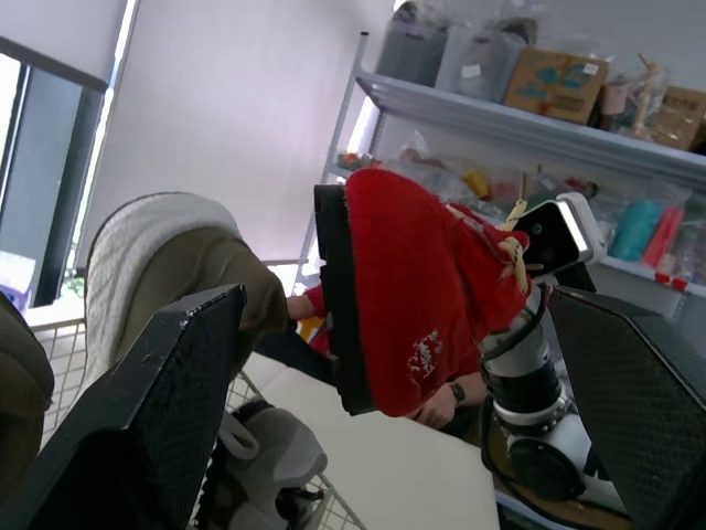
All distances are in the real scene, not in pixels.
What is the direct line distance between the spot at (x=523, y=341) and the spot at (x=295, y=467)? 8.0 inches.
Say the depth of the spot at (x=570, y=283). 11.0 inches.
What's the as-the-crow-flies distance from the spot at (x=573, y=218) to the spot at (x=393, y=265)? 7.3 inches.
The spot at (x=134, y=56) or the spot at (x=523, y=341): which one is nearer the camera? The spot at (x=523, y=341).
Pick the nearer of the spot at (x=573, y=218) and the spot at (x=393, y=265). The spot at (x=393, y=265).
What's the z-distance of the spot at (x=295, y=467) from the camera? 9.9 inches.
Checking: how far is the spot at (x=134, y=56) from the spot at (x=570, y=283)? 43.8 inches.
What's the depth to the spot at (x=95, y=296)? 8.7 inches.
